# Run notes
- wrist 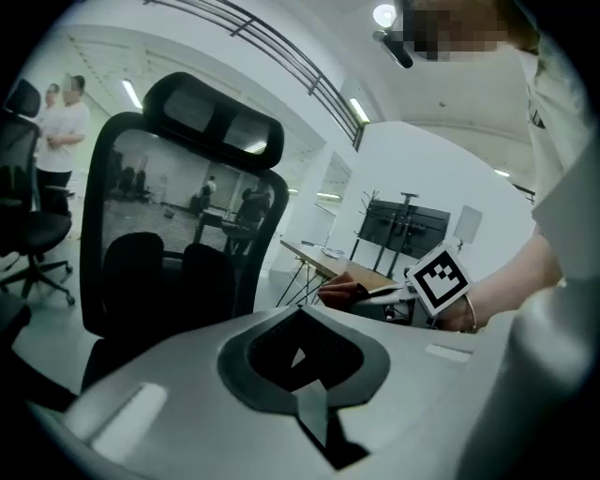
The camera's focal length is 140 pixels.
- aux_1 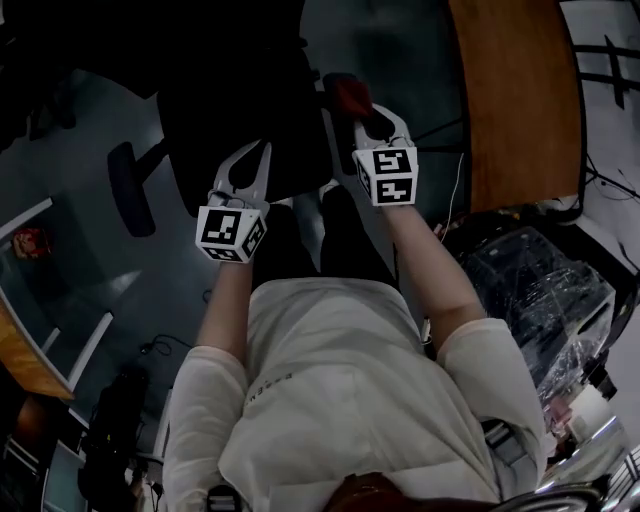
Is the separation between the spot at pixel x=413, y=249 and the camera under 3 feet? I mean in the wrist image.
Nope
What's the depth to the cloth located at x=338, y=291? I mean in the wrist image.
About 0.7 feet
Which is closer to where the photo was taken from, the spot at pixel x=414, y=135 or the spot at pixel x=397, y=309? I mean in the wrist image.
The spot at pixel x=397, y=309
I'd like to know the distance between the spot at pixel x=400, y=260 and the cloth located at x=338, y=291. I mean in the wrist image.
About 6.3 feet
